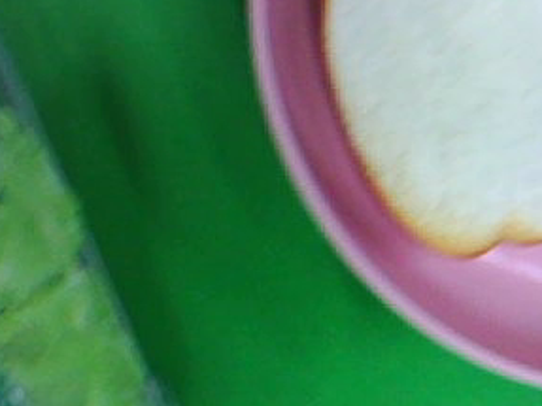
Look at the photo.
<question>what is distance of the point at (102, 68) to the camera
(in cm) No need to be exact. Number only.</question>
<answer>26</answer>
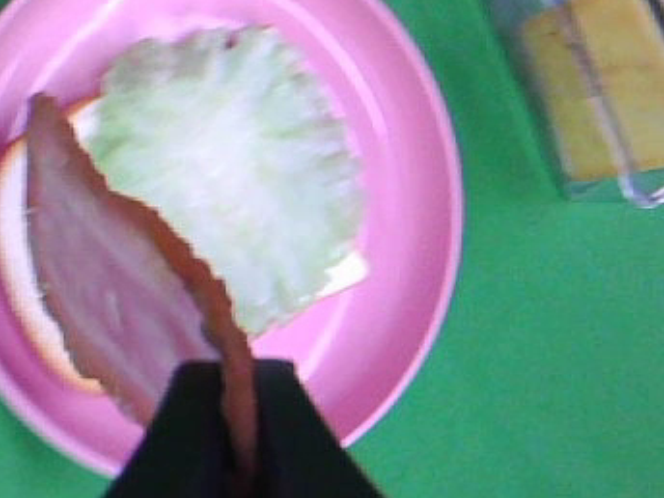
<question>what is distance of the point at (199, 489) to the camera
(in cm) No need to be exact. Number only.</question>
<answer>9</answer>
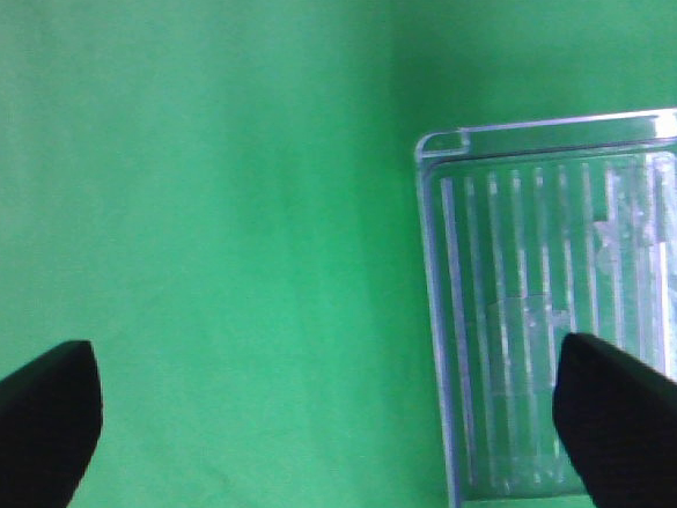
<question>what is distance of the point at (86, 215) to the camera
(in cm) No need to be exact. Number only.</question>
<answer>29</answer>
